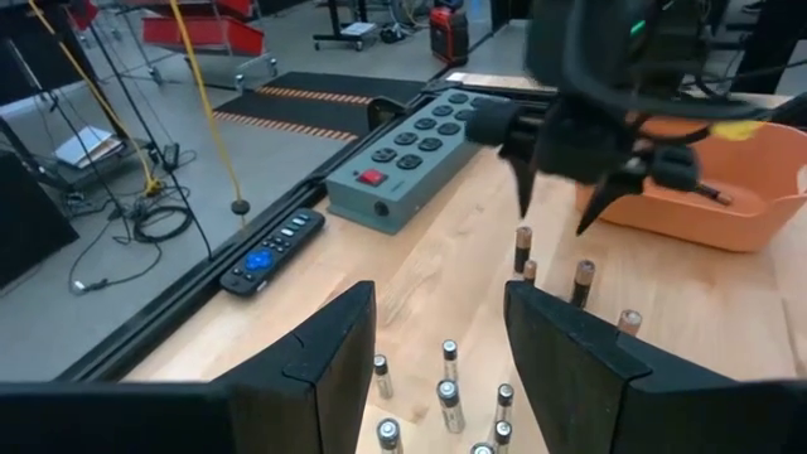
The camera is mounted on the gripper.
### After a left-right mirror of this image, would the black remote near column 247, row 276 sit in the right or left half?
right

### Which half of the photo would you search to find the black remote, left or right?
left

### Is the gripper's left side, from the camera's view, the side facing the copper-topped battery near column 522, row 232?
no

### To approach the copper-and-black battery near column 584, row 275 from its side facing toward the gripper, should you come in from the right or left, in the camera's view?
left

